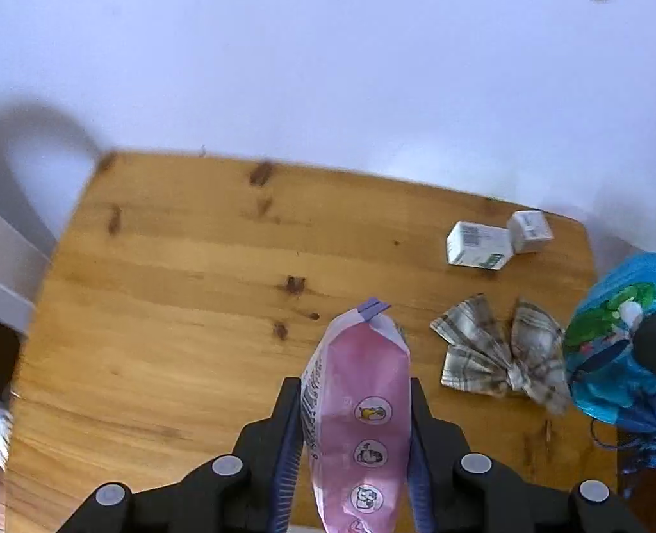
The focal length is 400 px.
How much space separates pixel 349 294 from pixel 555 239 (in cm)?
29.0

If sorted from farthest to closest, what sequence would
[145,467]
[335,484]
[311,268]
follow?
[311,268] > [145,467] > [335,484]

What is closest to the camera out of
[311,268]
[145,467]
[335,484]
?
[335,484]

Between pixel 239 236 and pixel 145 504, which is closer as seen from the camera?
pixel 145 504

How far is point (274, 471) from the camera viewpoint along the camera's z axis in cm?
7.6

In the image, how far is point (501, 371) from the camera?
0.342m

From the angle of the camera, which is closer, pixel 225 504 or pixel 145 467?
pixel 225 504

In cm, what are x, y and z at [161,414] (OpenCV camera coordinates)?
(-13.7, 11.7, 28.3)

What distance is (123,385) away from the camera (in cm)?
28.8

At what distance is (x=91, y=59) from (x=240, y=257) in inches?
11.46

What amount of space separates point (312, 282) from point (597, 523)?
0.321m

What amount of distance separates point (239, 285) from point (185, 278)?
0.051 m

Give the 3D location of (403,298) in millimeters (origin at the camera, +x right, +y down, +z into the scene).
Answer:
(71, 30, 366)

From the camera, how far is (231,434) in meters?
0.286

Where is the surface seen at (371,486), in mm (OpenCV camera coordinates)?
(11, 56, 88)

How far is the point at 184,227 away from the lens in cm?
37.0

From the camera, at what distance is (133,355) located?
0.301 meters

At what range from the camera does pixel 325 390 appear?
9.2 centimetres

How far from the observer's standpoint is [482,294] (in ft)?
1.253

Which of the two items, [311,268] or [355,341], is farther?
[311,268]

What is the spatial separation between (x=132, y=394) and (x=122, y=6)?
36.5 cm

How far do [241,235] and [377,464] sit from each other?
31.3 cm

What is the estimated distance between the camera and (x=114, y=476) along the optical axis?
249mm
